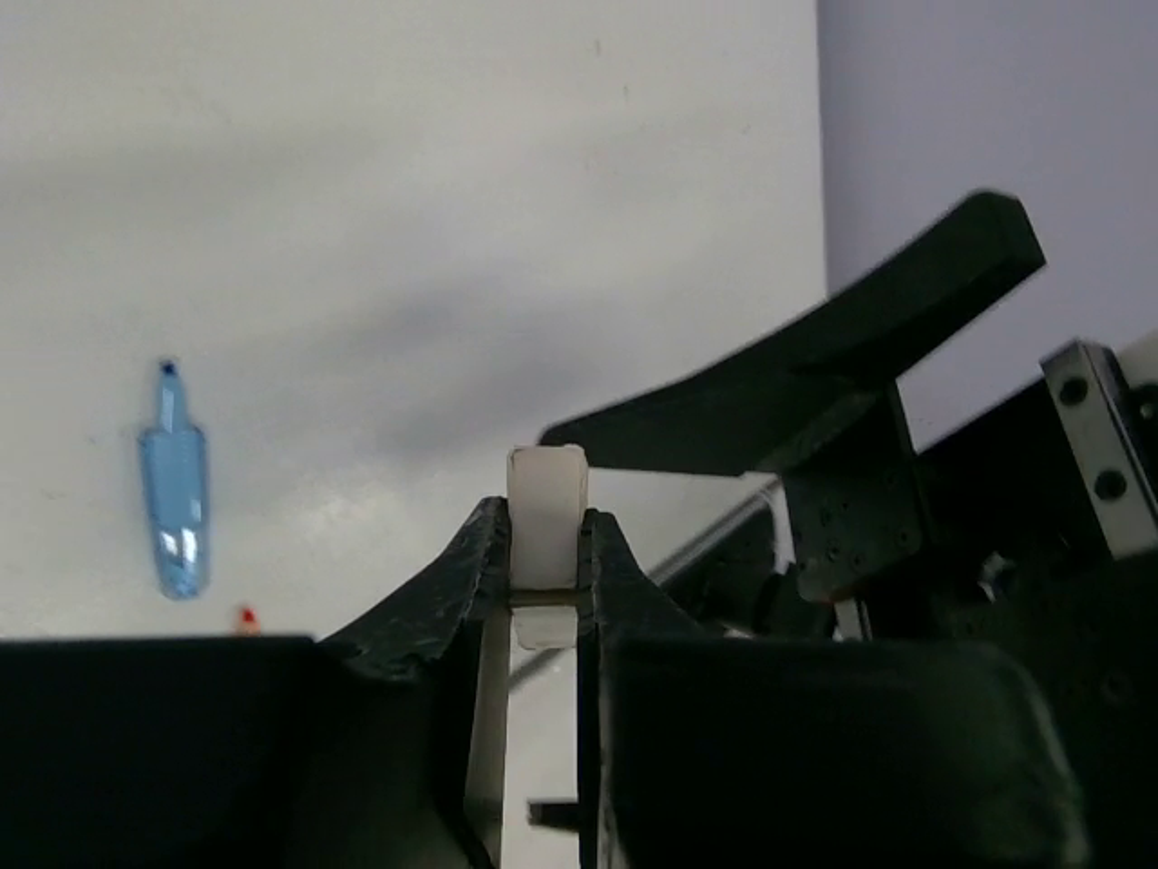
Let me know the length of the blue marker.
4.4 inches.
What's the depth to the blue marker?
12.8 inches.
